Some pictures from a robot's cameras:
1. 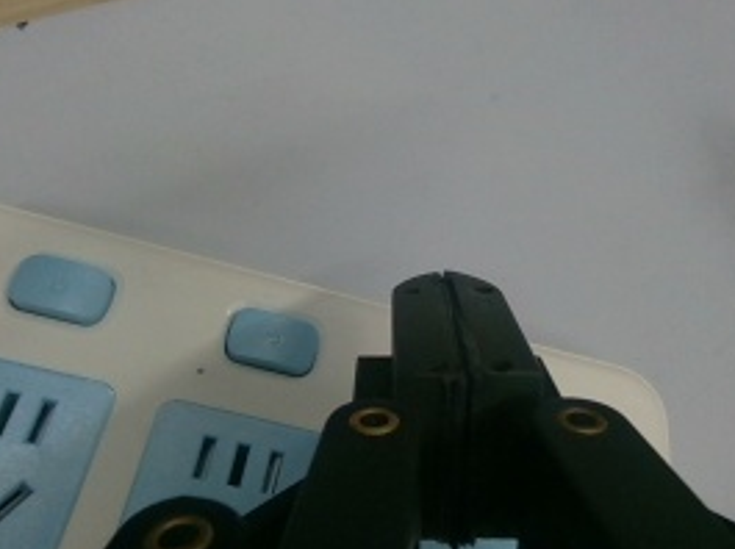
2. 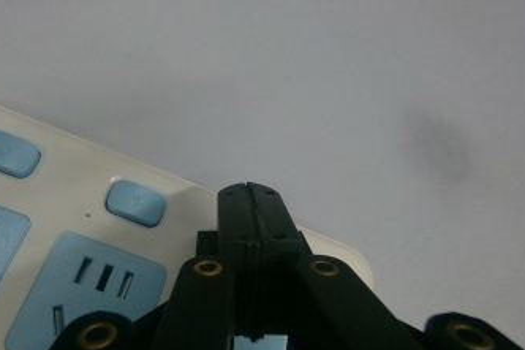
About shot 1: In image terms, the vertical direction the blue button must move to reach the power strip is down.
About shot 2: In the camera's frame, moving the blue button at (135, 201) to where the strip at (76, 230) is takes 1.6 centimetres left, 0.8 centimetres down and 0.8 centimetres back.
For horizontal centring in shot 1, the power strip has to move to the right.
